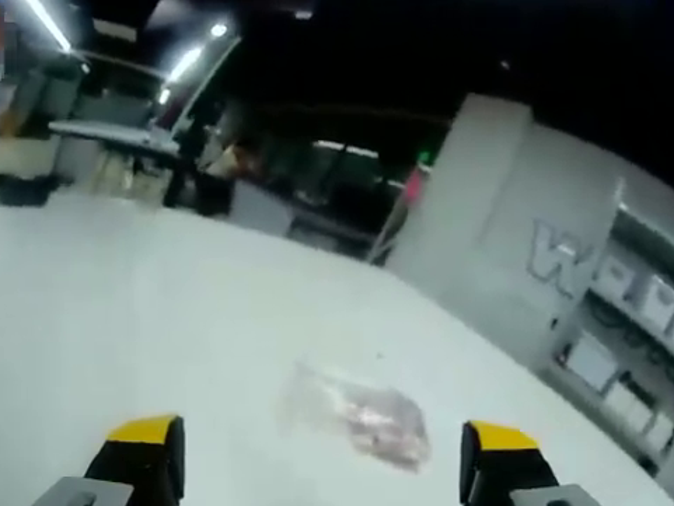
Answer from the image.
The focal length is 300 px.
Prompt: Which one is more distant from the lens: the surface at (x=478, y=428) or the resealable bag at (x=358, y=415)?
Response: The resealable bag at (x=358, y=415) is farther.

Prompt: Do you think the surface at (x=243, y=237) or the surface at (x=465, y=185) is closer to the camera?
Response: Looks like the surface at (x=243, y=237).

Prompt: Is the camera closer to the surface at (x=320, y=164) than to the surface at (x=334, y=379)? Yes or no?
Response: No.

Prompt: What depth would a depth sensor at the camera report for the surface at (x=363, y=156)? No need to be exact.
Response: Depth: 337 cm.

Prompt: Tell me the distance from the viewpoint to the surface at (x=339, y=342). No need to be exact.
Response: It's about 35 cm away.

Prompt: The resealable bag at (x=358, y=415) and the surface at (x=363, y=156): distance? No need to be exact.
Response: ~340 cm

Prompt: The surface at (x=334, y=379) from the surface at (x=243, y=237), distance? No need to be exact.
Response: Best guess: 43 cm.

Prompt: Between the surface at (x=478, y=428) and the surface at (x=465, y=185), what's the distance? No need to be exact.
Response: It's about 265 cm.

